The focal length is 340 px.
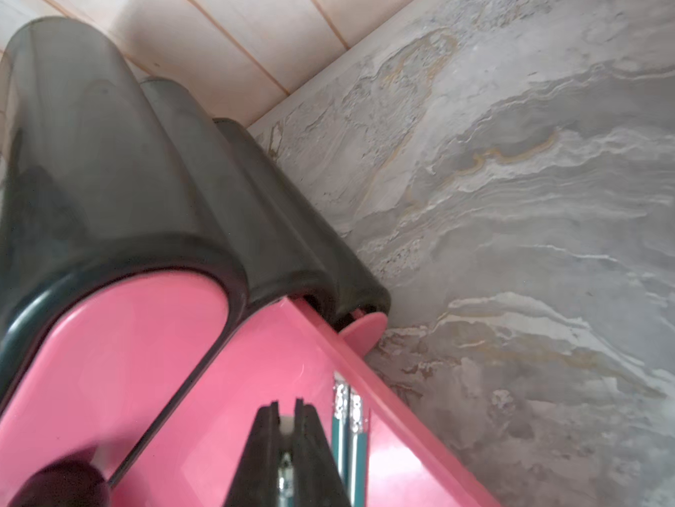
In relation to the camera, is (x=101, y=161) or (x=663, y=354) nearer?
(x=101, y=161)

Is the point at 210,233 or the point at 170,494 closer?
the point at 210,233

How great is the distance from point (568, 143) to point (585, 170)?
0.62 inches

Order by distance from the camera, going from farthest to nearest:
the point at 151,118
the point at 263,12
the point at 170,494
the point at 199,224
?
the point at 263,12 → the point at 170,494 → the point at 151,118 → the point at 199,224

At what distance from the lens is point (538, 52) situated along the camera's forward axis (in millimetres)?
201

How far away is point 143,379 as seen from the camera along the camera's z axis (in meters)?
0.10

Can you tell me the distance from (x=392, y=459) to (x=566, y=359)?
0.09 meters

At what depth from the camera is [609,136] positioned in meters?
0.18

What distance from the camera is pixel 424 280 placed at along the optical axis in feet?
0.70

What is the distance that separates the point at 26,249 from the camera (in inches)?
2.90

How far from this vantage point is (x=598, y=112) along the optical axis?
0.600 feet

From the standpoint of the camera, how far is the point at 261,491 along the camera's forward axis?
61 millimetres

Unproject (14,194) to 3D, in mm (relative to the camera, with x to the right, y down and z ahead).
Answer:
(-97, -16, 87)

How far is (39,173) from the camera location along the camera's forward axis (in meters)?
0.09

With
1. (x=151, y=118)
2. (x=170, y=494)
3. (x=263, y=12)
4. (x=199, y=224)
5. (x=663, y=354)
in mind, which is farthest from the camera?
(x=263, y=12)

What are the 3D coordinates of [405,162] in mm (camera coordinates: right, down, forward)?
(44, -58, 233)

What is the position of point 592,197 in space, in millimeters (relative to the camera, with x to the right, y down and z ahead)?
(120, -26, 179)

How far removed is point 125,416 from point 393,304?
6.11 inches

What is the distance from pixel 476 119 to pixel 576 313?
4.38 inches

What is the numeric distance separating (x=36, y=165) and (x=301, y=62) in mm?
259

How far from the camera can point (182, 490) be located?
18.3cm

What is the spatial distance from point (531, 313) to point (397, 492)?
10.1 centimetres

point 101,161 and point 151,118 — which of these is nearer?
point 101,161
